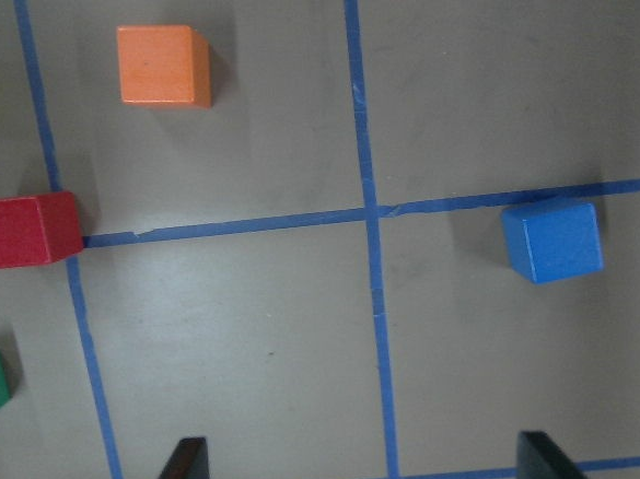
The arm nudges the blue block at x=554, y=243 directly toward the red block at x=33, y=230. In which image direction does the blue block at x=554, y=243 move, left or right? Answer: left
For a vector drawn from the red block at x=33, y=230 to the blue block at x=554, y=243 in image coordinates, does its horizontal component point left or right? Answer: right
